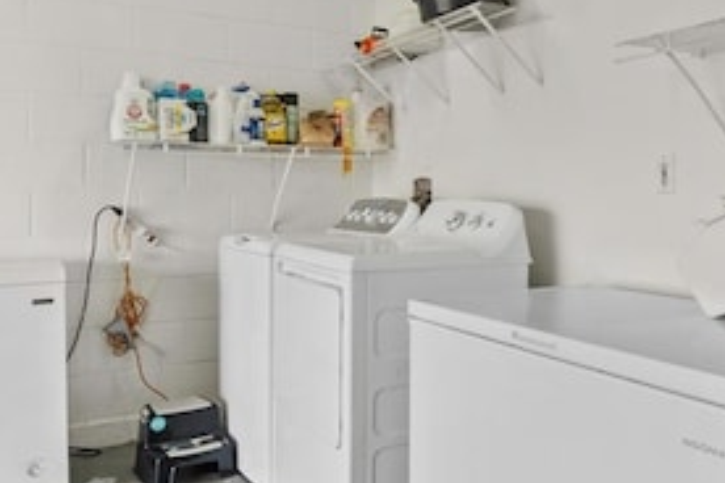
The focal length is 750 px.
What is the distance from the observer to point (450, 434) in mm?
1788

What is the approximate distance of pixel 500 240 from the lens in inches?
95.6

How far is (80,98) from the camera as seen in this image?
3.37m

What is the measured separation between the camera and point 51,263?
3.16m

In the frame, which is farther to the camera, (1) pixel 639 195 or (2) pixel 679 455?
(1) pixel 639 195

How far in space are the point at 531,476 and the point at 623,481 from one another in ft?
0.87

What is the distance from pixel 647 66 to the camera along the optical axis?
82.5 inches

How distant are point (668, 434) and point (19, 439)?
242cm

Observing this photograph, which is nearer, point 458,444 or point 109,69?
point 458,444

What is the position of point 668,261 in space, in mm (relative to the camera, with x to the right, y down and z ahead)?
(893, 59, 2053)

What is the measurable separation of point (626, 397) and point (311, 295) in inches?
51.2

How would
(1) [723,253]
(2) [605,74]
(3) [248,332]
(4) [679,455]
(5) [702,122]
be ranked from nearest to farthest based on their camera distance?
(4) [679,455] < (1) [723,253] < (5) [702,122] < (2) [605,74] < (3) [248,332]

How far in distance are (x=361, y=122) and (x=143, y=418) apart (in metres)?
1.59

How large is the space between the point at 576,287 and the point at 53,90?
7.62 feet

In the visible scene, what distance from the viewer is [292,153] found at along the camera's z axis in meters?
3.64

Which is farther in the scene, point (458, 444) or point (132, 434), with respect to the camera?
point (132, 434)

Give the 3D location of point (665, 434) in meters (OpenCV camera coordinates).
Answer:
(0.51, 0.32, 1.19)

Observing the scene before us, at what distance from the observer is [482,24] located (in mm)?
2741

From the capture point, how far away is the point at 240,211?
3645mm

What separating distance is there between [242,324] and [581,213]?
1394 mm

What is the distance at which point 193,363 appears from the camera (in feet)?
11.9

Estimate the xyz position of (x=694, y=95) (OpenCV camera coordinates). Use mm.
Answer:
(929, -405, 1929)

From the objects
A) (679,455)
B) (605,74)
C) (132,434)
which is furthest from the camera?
(132,434)
